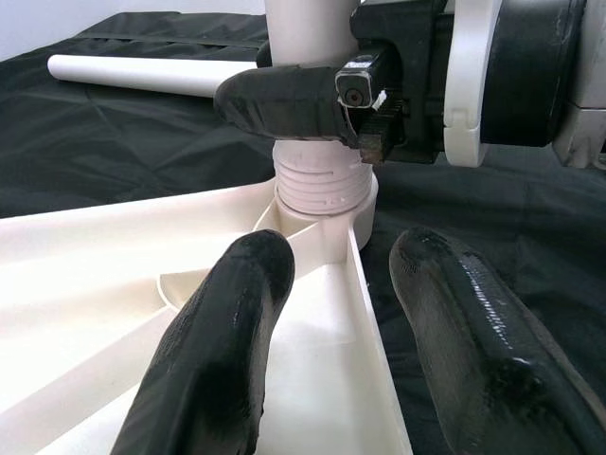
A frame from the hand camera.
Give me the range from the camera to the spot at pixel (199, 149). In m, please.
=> approximately 0.318 metres
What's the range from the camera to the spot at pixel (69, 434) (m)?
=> approximately 0.152 metres
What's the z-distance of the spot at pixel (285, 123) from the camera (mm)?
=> approximately 145 millimetres
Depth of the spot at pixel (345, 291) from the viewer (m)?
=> approximately 0.200 metres
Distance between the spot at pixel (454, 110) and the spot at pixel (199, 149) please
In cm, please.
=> approximately 24.3 centimetres
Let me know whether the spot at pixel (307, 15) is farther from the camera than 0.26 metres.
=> no
